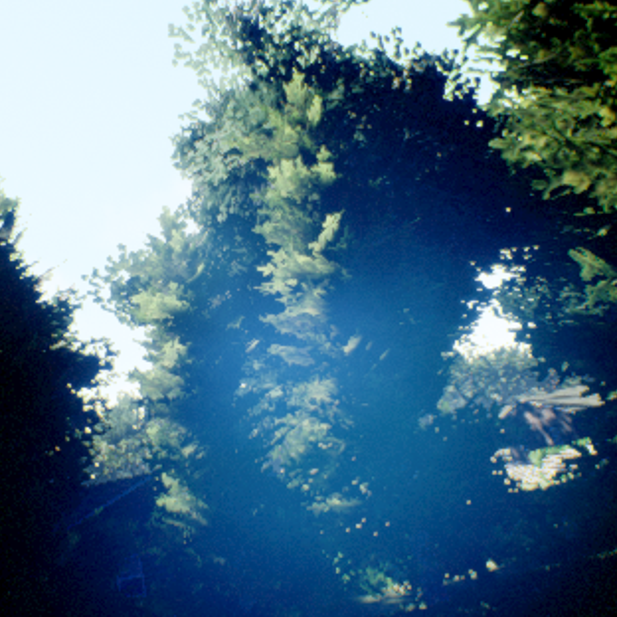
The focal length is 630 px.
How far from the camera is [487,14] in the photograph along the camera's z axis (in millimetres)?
19417

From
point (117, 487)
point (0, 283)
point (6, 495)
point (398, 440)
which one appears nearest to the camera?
point (6, 495)

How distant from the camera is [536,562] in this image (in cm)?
2110

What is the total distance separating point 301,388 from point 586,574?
9.03 metres

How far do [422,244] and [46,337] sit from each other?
73.0 feet

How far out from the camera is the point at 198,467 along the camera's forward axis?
16.1 m

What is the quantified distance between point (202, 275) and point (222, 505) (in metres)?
6.86

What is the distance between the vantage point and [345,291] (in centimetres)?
1864

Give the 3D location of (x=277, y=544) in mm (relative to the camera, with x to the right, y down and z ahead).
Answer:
(-866, 5651, 15295)

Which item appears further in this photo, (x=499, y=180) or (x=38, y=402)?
(x=499, y=180)

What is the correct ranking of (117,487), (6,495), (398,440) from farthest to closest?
(117,487)
(398,440)
(6,495)

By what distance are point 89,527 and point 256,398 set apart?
605cm

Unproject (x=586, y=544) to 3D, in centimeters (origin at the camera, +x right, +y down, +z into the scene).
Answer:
(877, 767, 2219)

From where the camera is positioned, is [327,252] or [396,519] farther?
[327,252]

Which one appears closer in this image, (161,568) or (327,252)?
(327,252)

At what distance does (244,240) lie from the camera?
30304 millimetres

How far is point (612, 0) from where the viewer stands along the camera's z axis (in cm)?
1709

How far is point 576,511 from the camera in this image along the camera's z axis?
2263cm

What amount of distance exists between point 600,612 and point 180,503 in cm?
991

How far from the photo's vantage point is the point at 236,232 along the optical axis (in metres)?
30.2

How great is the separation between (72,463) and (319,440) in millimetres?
7061

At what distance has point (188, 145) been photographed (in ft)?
117

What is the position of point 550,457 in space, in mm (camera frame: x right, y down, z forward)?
(16344, 10366, 47084)
